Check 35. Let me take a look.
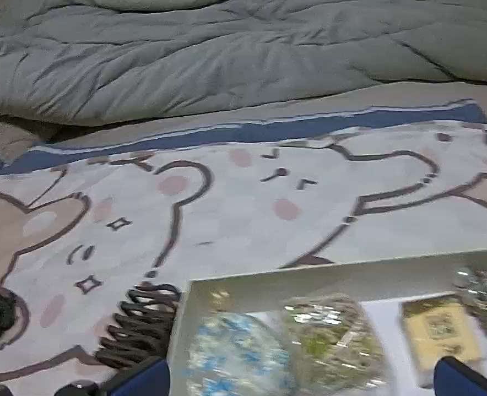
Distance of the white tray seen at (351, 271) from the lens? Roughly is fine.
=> 14 inches
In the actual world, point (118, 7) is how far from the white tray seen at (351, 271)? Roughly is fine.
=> 36 inches
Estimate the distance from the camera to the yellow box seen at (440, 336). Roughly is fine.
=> 11 inches
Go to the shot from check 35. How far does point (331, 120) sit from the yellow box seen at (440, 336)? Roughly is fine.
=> 17 inches
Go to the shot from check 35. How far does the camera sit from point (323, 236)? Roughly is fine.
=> 18 inches
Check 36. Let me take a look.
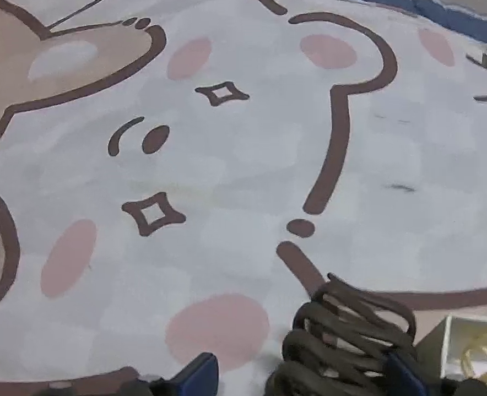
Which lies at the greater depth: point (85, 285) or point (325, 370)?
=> point (85, 285)
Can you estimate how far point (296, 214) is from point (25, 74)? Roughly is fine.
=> 10 inches
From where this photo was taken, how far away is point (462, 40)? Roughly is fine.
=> 13 inches
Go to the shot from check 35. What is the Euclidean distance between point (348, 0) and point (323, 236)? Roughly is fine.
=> 25 inches
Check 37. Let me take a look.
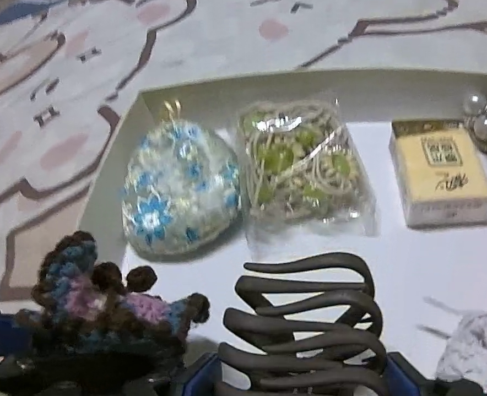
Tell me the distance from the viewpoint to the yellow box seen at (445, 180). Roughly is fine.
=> 9 inches
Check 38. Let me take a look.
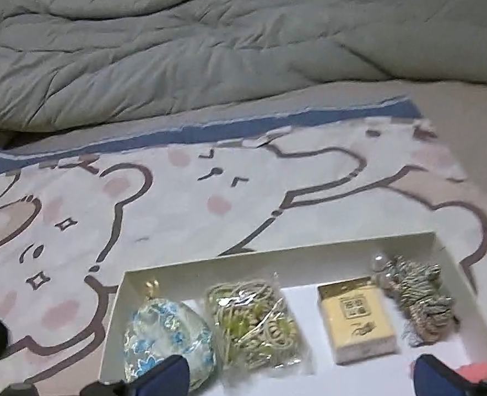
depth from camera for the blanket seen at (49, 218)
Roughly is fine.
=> 22 inches
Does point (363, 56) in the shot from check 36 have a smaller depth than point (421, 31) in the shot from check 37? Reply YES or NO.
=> YES
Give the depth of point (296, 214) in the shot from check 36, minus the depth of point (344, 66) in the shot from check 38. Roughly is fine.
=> -23 inches
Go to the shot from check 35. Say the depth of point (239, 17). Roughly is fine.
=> 36 inches
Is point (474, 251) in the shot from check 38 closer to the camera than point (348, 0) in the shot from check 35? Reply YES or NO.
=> YES
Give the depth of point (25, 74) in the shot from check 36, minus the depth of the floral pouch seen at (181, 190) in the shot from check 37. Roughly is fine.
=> 2 inches
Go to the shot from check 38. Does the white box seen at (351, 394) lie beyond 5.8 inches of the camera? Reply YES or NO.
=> YES
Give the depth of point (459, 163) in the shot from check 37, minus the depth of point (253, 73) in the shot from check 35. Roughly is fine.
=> -21 inches
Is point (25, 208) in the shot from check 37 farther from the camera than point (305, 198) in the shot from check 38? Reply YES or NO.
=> NO
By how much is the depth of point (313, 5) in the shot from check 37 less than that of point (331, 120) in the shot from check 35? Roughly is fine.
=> 9 inches
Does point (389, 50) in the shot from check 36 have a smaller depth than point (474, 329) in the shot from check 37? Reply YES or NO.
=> NO
